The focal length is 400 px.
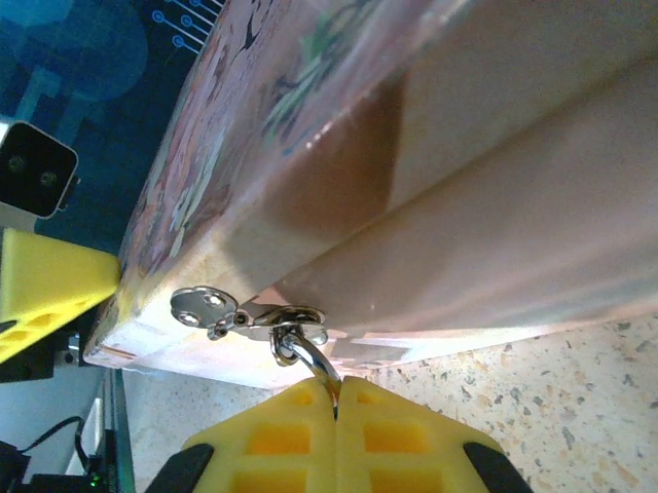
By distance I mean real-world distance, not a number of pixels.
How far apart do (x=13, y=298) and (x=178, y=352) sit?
0.205ft

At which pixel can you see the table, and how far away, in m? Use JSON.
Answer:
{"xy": [576, 402], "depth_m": 0.091}

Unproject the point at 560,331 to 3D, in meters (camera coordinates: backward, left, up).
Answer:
(-0.099, -0.057, -0.020)

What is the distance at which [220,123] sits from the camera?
0.311 ft

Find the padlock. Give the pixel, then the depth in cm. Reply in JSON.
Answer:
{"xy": [309, 354], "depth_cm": 9.3}

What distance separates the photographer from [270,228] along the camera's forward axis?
0.200 ft

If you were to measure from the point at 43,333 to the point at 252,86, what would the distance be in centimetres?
13.7

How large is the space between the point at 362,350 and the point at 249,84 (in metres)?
0.082

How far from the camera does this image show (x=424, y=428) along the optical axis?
6.9cm

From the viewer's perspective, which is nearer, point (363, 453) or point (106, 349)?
point (363, 453)

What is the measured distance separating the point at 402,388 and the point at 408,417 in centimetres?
6.5

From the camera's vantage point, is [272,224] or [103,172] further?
[103,172]

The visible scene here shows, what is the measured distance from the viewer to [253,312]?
0.314 ft

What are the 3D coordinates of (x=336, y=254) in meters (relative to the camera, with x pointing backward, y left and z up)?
(-0.069, -0.001, -0.001)

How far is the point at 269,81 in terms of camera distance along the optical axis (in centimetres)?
7.1

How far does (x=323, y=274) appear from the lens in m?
0.077

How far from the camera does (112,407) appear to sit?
52.3cm

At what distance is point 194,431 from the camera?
269 millimetres

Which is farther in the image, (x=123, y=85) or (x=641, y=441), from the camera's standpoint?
(x=123, y=85)
